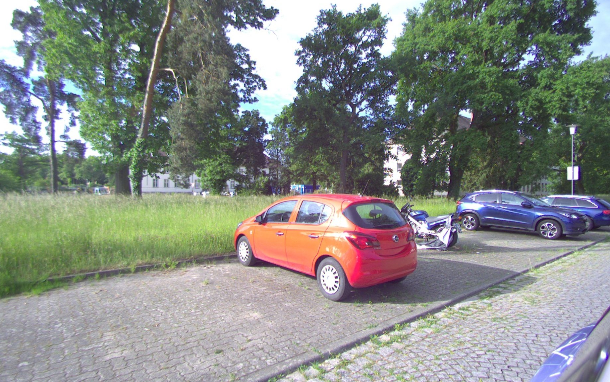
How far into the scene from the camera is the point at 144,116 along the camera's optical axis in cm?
2272

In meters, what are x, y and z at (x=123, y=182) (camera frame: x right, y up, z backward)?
(-14.84, 0.69, -26.60)

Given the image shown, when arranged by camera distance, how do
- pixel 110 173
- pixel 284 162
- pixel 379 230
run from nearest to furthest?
pixel 379 230
pixel 110 173
pixel 284 162

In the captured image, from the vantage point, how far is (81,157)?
36.4 m

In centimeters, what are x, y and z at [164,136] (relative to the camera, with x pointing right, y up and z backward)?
(-1059, 396, -2460)

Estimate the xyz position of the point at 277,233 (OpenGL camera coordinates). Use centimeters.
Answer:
(-49, -72, -579)

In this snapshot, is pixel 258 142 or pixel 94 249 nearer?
pixel 94 249

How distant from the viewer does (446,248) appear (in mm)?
8752

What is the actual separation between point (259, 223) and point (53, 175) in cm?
3908

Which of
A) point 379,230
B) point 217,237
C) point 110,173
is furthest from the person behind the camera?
point 110,173

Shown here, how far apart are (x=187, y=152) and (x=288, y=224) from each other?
1777cm

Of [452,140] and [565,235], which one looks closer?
[565,235]

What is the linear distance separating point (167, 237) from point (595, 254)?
1048cm

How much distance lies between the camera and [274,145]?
52850 mm

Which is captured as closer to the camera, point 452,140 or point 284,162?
point 452,140

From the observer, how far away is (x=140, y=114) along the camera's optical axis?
24.5 m

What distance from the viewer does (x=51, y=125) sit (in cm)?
3536

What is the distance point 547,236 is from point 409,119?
1834 cm

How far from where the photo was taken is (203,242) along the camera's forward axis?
24.6ft

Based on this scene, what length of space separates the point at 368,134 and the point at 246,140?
31.8 m

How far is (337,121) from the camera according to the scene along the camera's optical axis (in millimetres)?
25576

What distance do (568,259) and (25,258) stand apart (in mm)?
11207

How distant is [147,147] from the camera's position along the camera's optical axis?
82.7 ft
